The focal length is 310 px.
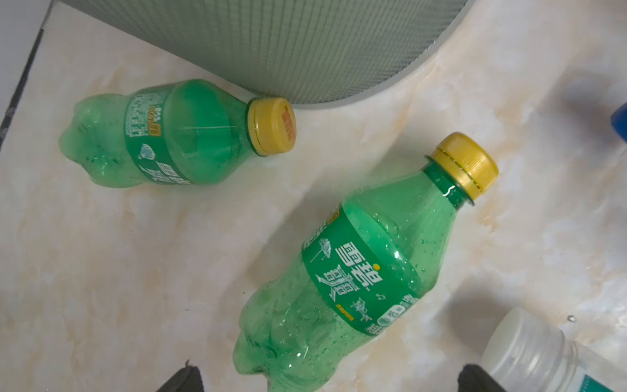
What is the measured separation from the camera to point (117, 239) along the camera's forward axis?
0.28 meters

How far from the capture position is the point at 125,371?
0.27 m

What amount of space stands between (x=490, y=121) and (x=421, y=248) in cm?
8.7

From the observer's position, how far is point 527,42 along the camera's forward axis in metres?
0.17

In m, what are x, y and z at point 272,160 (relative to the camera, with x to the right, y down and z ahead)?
(-0.028, -0.023, 0.223)

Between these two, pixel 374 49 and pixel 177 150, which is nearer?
pixel 374 49

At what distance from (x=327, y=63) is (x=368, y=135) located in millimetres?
60

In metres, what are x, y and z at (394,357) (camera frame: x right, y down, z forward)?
(0.051, 0.094, 0.188)

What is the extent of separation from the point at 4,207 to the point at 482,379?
454mm

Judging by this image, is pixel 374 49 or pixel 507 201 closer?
pixel 374 49

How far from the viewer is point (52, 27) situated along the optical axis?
1.041 ft

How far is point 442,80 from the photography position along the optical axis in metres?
0.18

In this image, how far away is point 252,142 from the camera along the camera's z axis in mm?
180

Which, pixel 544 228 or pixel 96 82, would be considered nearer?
pixel 544 228

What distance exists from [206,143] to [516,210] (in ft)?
0.58

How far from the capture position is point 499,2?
0.17 metres

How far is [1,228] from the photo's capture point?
1.119 ft

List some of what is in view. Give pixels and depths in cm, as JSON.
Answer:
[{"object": "yellow cap", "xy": [465, 166], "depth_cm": 13.6}]
